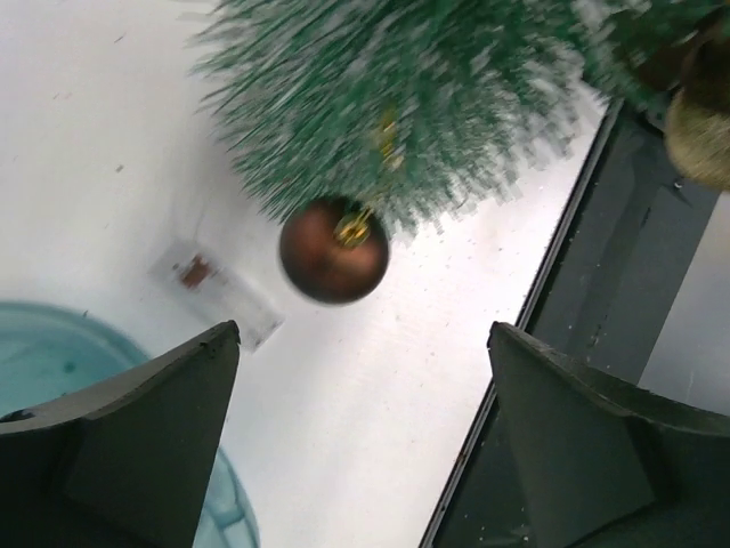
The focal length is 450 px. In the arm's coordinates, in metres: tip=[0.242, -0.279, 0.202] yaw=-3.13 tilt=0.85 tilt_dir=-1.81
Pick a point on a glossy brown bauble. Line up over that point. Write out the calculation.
Glossy brown bauble: at (333, 273)
Where the gripper would land: (297, 286)
Error right in the picture ≈ -0.004 m
Error up in the picture ≈ 0.018 m
Picture right, in the arm's axes = (cos(yaw), sin(yaw)) = (cos(-3.13), sin(-3.13)) = (-1.000, -0.012)
Picture up, in the arm's axes = (-sin(yaw), cos(yaw)) = (0.012, -1.000)
Move = error right · picture right + error up · picture up = -0.004 · (-1.000, -0.012) + 0.018 · (0.012, -1.000) = (0.004, -0.018) m
Target = tip + move = (0.242, -0.279) + (0.004, -0.018) = (0.246, -0.297) m
Distance to move = √(0.004² + (-0.018)²) = 0.018 m
Lined up to begin with (within 0.02 m)? 0.018 < 0.02, so yes
